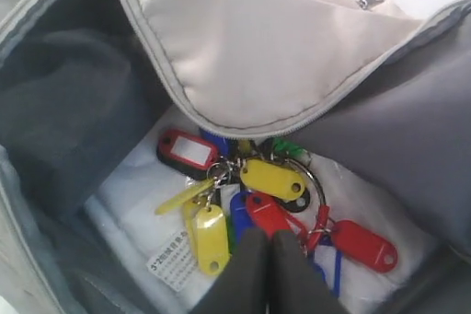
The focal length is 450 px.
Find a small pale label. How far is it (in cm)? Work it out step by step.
Pixel: (173, 264)
Opposite edges: (163, 246), (192, 274)
Size in the image = √((192 - 163)² + (274 - 246)²) = 40 px
Physical size ≈ 2.7 cm
Depth = focal length × physical size / size in the image = 450 × 2.7 / 40 = 30.4 cm
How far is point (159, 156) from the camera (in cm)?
33.6
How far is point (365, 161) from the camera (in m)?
0.282
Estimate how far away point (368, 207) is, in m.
0.321
